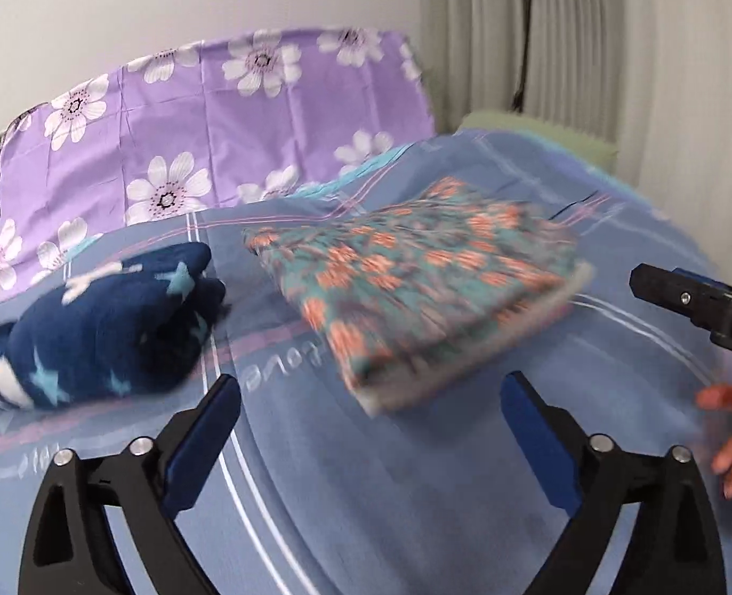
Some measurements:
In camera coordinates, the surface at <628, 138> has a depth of 64.0 centimetres.
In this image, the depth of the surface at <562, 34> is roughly 64.5 centimetres.
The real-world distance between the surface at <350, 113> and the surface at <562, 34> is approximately 77.9 centimetres.
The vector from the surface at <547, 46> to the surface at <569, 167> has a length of 56.9 centimetres.
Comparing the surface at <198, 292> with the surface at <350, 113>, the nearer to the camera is the surface at <198, 292>.
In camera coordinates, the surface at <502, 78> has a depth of 95.6 centimetres.
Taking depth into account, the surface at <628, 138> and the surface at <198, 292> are 110.0 centimetres apart.
